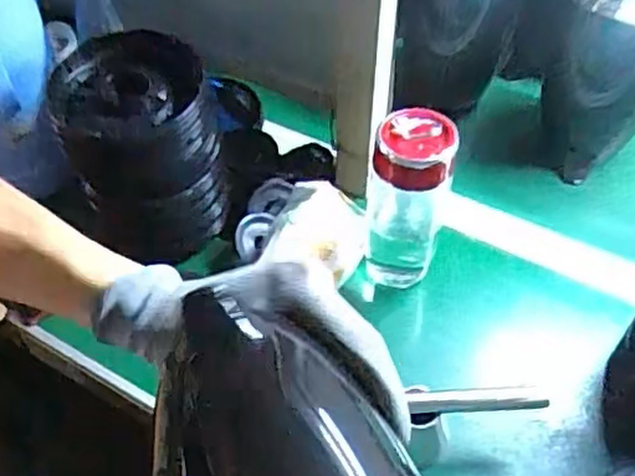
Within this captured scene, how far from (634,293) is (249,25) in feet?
1.79

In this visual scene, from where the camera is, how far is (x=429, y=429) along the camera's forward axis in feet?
1.82

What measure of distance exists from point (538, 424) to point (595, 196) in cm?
30.1

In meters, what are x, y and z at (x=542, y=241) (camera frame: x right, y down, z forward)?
(0.238, 0.008, 0.783)

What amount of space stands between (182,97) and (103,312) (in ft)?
1.03

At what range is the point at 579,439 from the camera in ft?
1.98

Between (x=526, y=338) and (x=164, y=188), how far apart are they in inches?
14.86

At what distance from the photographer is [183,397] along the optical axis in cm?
33.5

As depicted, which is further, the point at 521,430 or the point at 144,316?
the point at 521,430

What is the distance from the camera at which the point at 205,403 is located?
0.34 meters

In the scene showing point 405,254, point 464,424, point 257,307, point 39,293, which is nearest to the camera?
point 257,307

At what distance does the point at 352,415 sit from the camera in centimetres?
32.3

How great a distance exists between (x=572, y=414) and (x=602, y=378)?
4.8 centimetres

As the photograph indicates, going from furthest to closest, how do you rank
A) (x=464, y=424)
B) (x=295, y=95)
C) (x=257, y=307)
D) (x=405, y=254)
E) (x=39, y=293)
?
1. (x=295, y=95)
2. (x=405, y=254)
3. (x=464, y=424)
4. (x=39, y=293)
5. (x=257, y=307)

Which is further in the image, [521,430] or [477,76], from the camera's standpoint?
[477,76]

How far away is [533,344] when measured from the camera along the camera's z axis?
69.2 centimetres

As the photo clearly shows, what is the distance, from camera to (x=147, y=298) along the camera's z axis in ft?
1.11

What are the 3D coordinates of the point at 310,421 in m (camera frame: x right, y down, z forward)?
(-0.004, 0.089, 0.329)

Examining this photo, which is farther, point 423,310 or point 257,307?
point 423,310

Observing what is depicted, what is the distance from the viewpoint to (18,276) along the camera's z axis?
356mm

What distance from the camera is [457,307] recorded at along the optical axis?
71.4 centimetres

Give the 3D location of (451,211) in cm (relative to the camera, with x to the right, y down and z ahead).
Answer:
(13.7, -2.3, 75.7)

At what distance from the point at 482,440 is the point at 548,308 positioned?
0.573 feet
